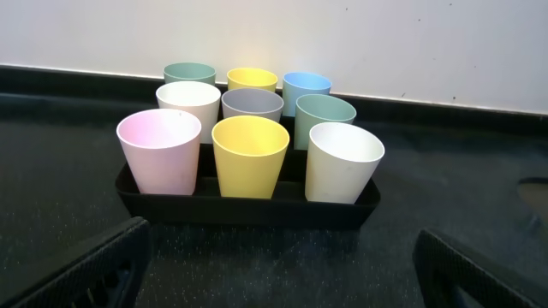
The photo places point (256, 38) at a depth of 459 millimeters.
In camera coordinates, the black tray at (248, 212) has a depth of 278 millimeters.
The white wall at (411, 43) is farther from the camera than point (312, 121) by 137 millimeters.
Point (224, 109) is at a depth of 336 millimeters.
From the lens, point (507, 104) is about 548 millimeters away.
The real-world distance between the white wall at (411, 43) and the black tray at (248, 212) is approximately 416 millimeters.
